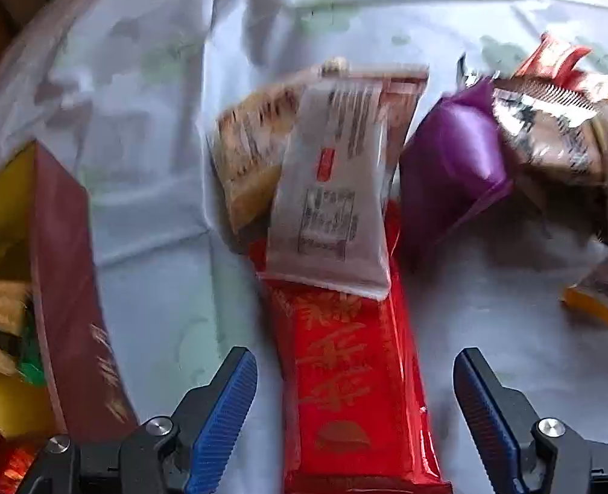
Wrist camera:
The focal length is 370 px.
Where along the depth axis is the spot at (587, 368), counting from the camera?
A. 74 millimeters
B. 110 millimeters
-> B
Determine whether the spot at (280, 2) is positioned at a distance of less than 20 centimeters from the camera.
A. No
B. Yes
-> A
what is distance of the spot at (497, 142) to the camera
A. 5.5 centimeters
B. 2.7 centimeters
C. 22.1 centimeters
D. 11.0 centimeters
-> D
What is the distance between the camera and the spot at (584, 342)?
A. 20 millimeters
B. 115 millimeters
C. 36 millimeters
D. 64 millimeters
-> B
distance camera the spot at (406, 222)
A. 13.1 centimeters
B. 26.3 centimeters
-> A
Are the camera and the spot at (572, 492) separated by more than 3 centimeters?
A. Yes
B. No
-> A
